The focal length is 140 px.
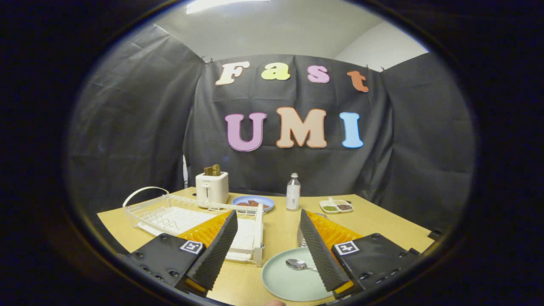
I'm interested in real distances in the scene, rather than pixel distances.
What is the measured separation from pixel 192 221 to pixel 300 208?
50.1 centimetres

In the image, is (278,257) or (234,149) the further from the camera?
(234,149)

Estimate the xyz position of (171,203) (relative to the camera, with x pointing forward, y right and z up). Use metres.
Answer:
(0.496, -0.494, -0.245)

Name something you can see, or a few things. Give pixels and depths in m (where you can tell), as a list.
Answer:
- small divided dish (336, 207): 0.603 m
- pale green plate (289, 280)
- clear bottle (293, 192)
- metal spoon (298, 264)
- blue plate (253, 203): 0.642 m
- white toaster (211, 188): 0.521 m

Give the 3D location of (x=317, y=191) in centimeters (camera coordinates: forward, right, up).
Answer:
(97.8, 31.9, -28.0)

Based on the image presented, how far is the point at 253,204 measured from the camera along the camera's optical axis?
636 millimetres

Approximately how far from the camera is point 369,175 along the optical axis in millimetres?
921

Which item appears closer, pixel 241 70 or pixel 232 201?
pixel 232 201

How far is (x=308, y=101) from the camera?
3.138ft

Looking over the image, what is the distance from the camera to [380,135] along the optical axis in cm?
90.9

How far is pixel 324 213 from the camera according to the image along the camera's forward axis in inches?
22.33

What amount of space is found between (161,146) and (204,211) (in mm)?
602

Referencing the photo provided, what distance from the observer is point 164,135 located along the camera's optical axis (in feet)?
2.329

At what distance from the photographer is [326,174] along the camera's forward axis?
3.192 feet

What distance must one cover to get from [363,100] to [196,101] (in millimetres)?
1411

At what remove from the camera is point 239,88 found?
0.939 meters

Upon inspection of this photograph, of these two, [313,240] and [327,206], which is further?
[327,206]

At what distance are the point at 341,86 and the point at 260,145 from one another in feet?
2.985
